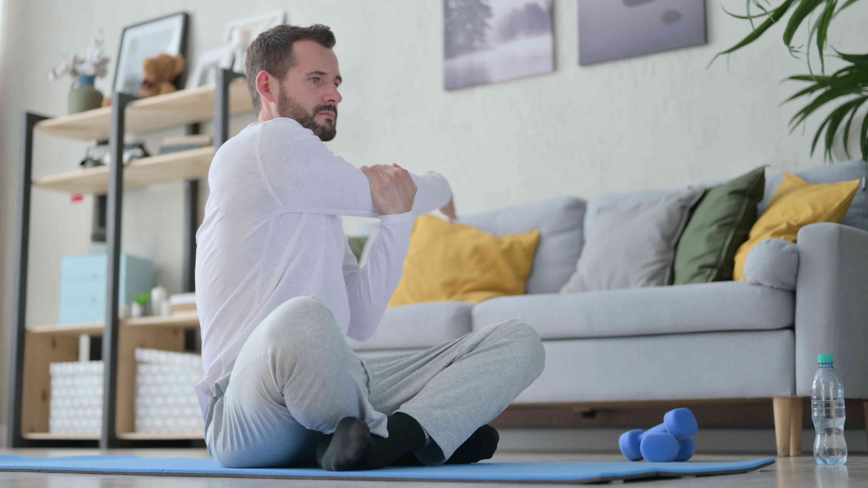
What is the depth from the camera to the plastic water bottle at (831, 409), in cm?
204.5
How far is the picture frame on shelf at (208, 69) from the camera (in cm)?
460.5
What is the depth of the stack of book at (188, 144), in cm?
440.2
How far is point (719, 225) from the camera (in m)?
2.752
